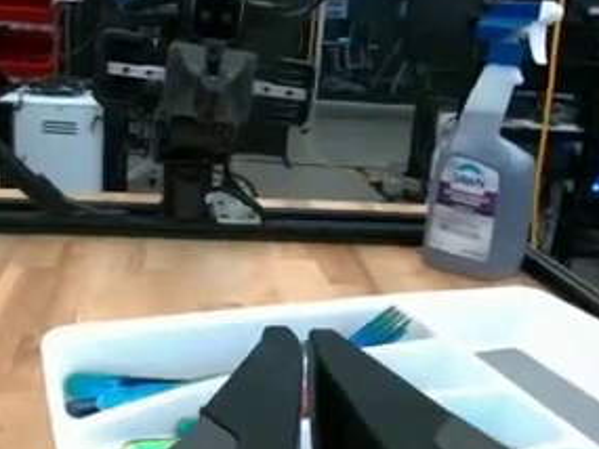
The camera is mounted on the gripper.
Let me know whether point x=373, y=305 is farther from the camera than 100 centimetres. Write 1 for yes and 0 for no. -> 0
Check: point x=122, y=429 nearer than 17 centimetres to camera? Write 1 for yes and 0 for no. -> 0
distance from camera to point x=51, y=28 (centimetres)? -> 383.5
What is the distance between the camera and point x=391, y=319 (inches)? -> 19.4
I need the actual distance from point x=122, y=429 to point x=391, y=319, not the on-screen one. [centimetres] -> 20.7
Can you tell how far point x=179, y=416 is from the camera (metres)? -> 0.395
